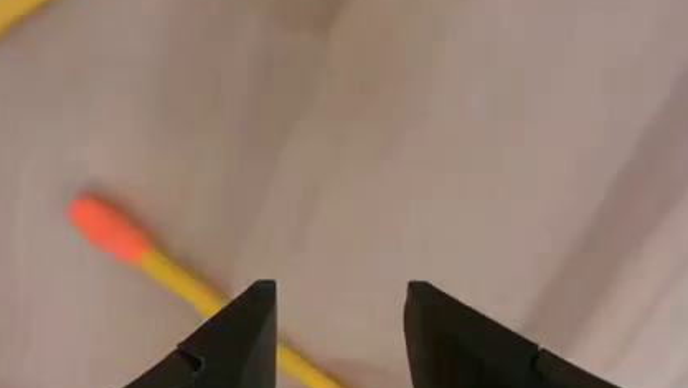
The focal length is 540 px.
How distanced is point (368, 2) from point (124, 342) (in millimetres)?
132

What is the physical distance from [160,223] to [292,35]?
68 mm

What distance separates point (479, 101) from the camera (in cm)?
16.6

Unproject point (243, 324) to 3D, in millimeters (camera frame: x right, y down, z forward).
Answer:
(-16, 20, 81)

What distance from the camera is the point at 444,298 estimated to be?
0.099 m

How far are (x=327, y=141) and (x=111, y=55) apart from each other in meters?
0.064

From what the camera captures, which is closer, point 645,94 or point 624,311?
point 645,94

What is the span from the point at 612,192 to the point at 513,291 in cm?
4.7

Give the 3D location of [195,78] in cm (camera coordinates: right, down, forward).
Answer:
(-4.1, -3.2, 14.5)

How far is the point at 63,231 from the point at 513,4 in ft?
0.481

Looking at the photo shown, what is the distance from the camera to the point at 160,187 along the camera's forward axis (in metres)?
0.155

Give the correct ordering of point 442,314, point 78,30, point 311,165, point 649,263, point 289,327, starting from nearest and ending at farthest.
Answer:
point 442,314
point 78,30
point 311,165
point 289,327
point 649,263

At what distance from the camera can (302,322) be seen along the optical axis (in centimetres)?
18.5

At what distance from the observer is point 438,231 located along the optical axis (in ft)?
0.596

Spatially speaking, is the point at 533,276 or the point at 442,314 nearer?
the point at 442,314

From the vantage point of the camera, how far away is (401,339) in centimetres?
19.7

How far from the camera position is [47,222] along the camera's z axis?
151 millimetres

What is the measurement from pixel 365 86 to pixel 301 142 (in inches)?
0.97

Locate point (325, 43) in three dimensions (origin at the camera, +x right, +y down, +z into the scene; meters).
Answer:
(-0.005, -0.041, 0.149)

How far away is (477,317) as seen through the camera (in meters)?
0.090

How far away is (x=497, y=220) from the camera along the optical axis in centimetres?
18.4

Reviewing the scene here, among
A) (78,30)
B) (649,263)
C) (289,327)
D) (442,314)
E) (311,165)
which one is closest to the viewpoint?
(442,314)

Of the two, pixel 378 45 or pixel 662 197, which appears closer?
pixel 378 45
